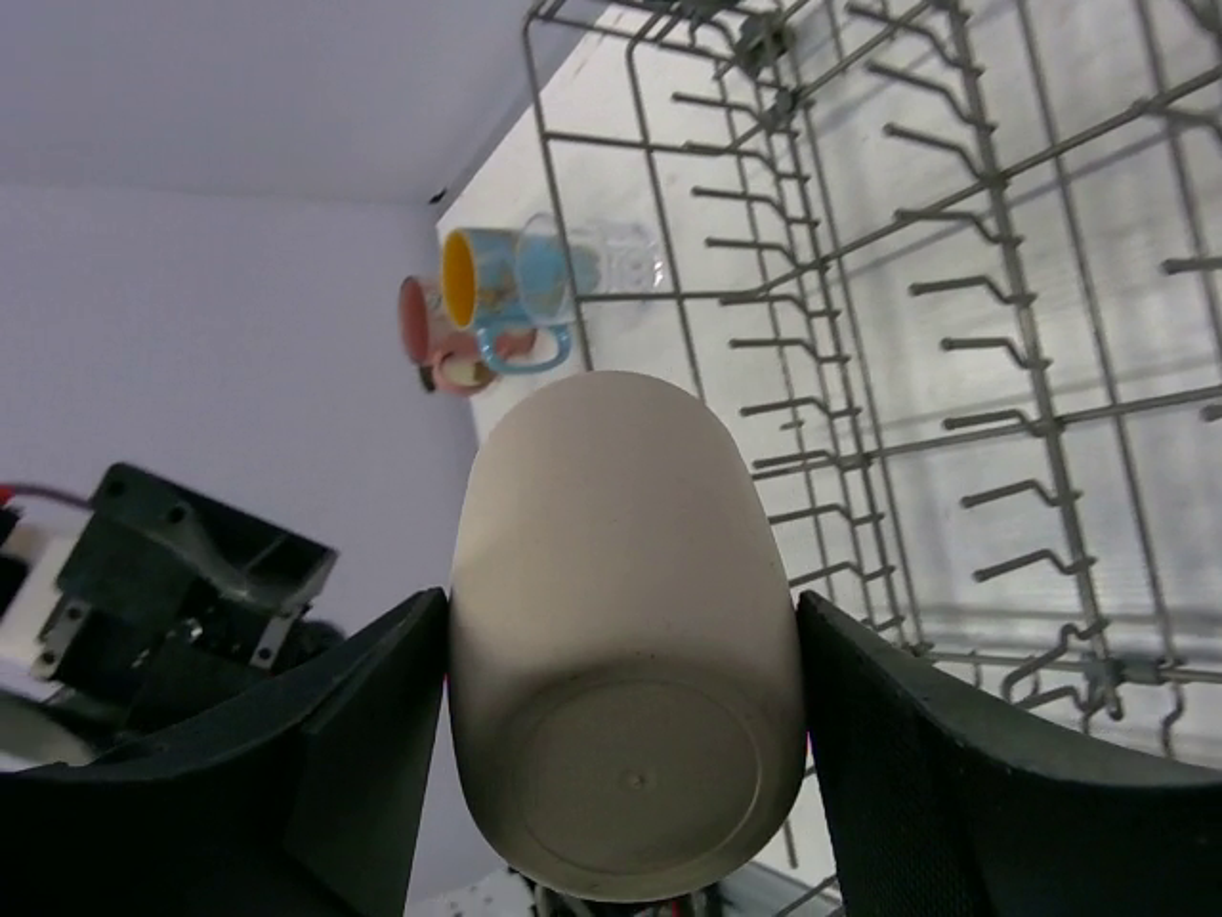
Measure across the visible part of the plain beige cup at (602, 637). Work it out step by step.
True size: about 5.4 cm
Endpoints: (452, 650), (794, 622)
Size in the image = sqrt((794 - 452)^2 + (650 - 622)^2) = 343 px
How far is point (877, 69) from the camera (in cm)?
37.3
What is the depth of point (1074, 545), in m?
0.327
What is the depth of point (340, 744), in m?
0.080
